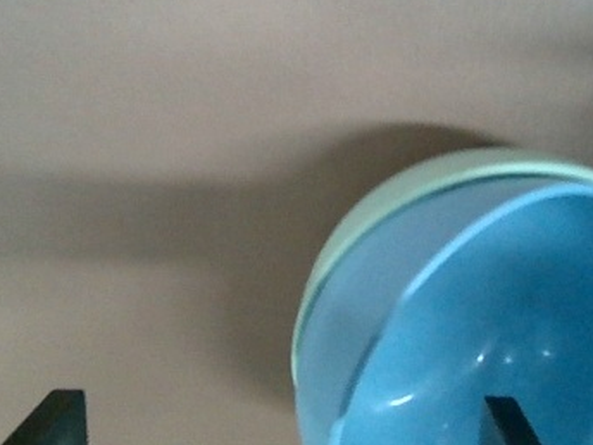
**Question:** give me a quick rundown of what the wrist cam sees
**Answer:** A blue bowl is nested in a pale green one at the lower right, on a plain beige-grey surface. A soft shadow spreads to the left of them, and dark gripper tips poke in at the bottom edge. The image is a bit blurry.

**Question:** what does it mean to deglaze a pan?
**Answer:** Loosening browned bits with liquid.

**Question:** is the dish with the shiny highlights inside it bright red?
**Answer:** No, it's blue.

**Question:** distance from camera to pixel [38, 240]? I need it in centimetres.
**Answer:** 25.4

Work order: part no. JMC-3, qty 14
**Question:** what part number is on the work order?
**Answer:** The part number is JMC-3.

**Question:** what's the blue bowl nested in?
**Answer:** A pale green bowl.

